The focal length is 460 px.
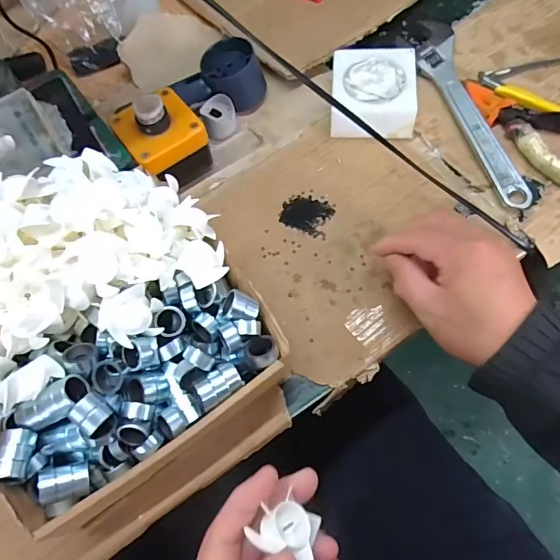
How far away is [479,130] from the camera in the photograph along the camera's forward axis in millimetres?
454

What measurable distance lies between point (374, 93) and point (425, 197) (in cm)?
11.3

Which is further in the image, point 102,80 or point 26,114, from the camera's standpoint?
point 102,80

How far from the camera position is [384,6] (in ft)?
1.71

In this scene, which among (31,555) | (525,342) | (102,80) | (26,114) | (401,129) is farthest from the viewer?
(102,80)

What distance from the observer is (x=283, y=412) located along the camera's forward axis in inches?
14.87

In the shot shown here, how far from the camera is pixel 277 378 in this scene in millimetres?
385

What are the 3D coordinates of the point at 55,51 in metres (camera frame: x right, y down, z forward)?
(-0.257, -0.262, 0.529)

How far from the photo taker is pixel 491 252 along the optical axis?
1.056ft

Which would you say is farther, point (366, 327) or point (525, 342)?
point (366, 327)

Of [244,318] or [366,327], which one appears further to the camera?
[366,327]

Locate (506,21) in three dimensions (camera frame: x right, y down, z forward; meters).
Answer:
(0.253, -0.290, 0.517)

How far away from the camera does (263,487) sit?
26.8 cm

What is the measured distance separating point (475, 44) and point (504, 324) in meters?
0.36

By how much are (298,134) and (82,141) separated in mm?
208

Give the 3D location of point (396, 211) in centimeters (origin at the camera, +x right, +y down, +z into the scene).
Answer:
(11.3, -6.6, 44.5)

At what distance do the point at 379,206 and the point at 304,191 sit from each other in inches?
2.93

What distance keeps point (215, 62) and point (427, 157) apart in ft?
0.76

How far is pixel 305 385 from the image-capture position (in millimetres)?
384

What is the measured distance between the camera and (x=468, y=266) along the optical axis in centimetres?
32.0

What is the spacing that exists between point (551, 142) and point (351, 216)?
0.22 m

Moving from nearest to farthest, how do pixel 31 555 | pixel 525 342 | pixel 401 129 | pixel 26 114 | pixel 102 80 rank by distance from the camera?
1. pixel 525 342
2. pixel 31 555
3. pixel 26 114
4. pixel 401 129
5. pixel 102 80

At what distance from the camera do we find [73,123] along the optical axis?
41.4cm
